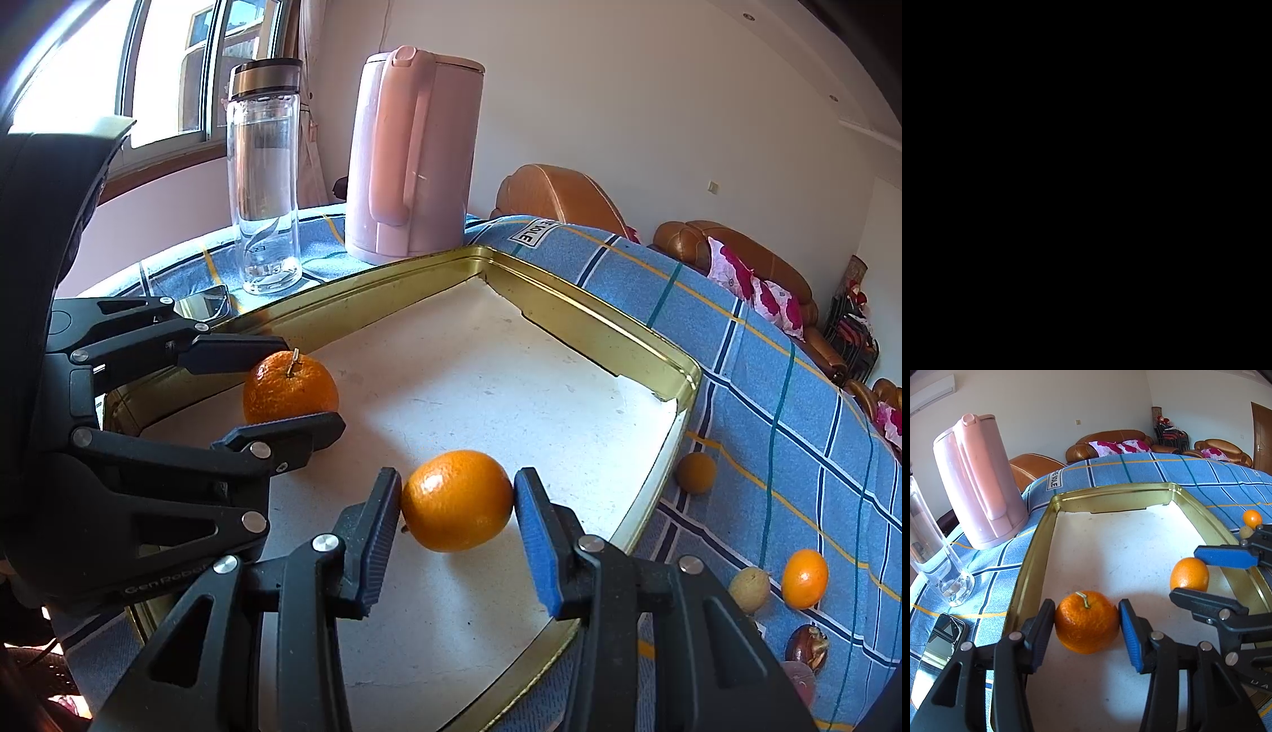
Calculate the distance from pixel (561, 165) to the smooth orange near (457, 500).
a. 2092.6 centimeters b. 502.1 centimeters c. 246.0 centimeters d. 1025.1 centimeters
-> c
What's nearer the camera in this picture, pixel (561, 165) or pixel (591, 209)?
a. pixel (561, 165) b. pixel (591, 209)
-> b
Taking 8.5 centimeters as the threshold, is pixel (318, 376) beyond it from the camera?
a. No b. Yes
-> b
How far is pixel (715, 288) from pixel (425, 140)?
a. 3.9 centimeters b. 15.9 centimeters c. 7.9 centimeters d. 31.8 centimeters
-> d
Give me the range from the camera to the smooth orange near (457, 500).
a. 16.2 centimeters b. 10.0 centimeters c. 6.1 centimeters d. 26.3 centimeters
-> b
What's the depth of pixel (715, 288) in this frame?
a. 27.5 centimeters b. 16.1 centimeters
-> a
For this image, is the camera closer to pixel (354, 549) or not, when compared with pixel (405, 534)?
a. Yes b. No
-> a
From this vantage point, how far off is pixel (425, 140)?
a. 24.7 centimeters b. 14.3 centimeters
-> a
